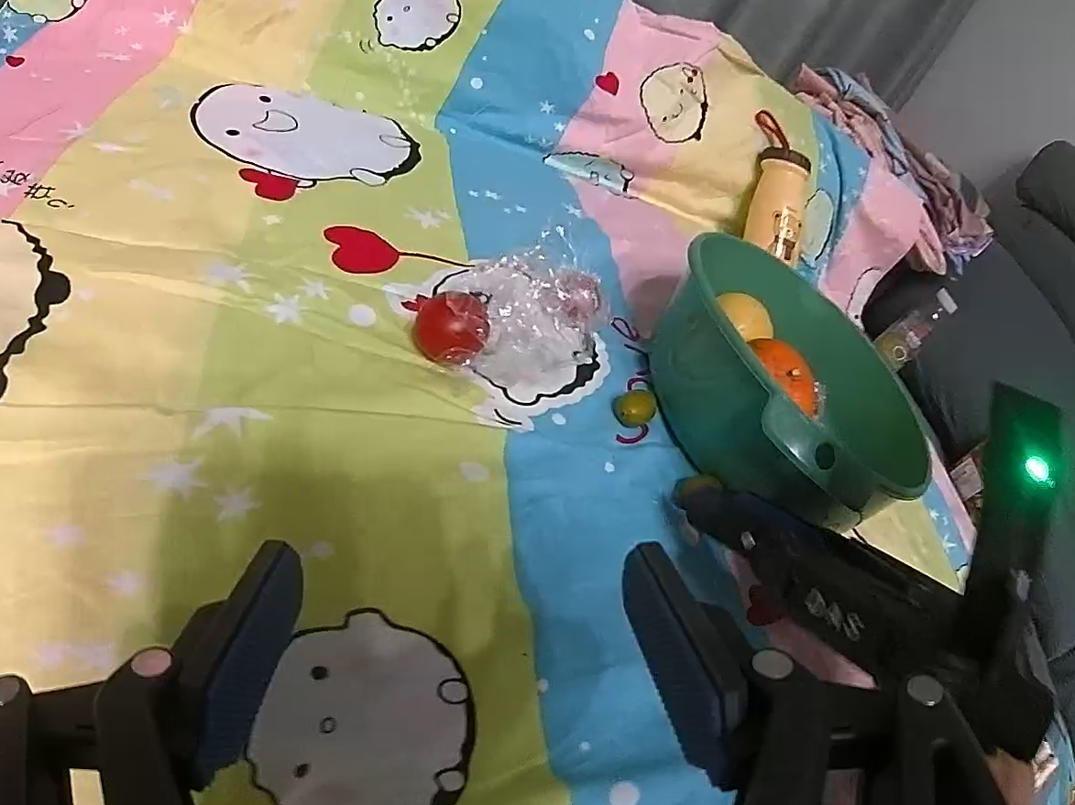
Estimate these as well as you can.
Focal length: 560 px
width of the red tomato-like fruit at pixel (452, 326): 0.035 m
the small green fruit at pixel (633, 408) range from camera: 0.273 m
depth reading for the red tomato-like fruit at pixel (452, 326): 0.241 m
